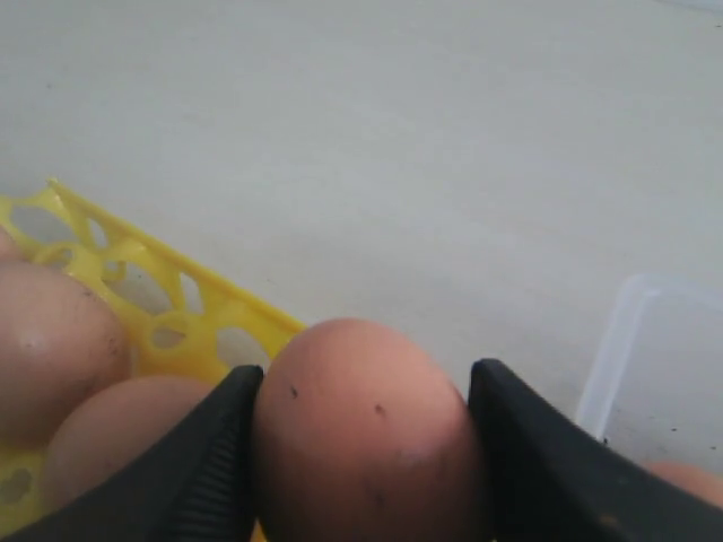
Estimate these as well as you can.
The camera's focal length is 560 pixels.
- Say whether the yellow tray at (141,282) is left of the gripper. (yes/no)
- yes
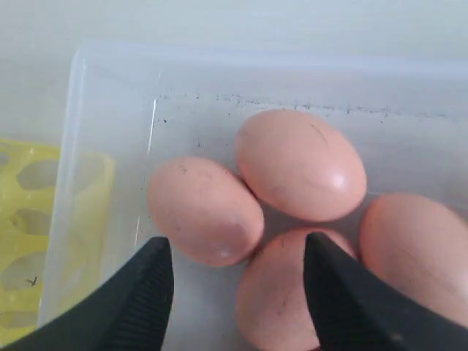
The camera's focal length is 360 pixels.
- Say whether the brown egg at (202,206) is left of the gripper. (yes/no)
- yes
